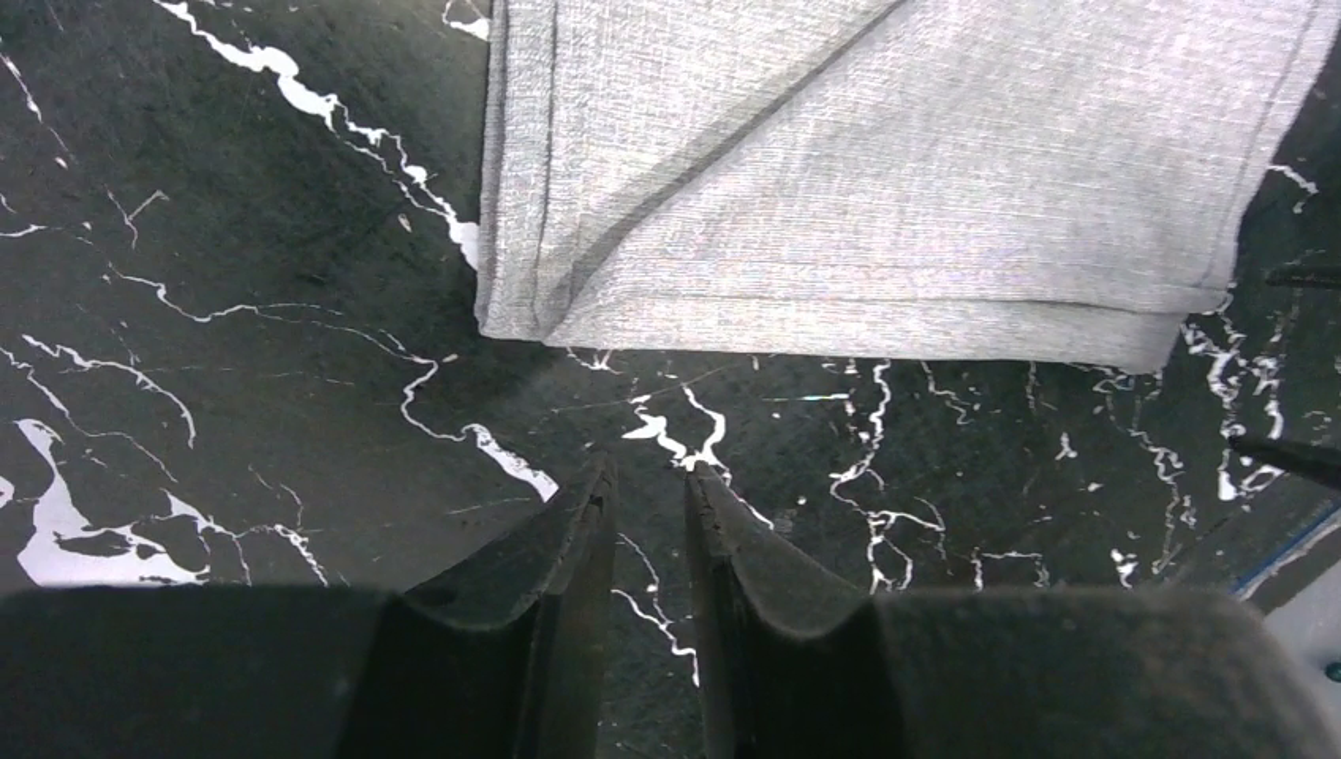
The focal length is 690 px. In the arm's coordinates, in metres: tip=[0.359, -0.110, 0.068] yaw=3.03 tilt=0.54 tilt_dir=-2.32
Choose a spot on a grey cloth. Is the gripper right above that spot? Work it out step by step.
Grey cloth: pixel (929, 181)
Where the gripper would land: (585, 369)
Gap right in the image ≈ 0.103 m
Gap up in the image ≈ 0.049 m
Image right, in the arm's axes = (cos(yaw), sin(yaw)) = (cos(3.03), sin(3.03)) = (-0.994, 0.111)
Image up, in the arm's axes = (-sin(yaw), cos(yaw)) = (-0.111, -0.994)
Move = gap right × image right + gap up × image up = 0.103 × (-0.994, 0.111) + 0.049 × (-0.111, -0.994) = (-0.108, -0.037) m
Goal = tip + move = (0.359, -0.110) + (-0.108, -0.037) = (0.251, -0.147) m
Distance to move = √((-0.108)² + (-0.037)²) = 0.114 m
Lined up (within 0.02 m)? 0.114 ≥ 0.02, so no
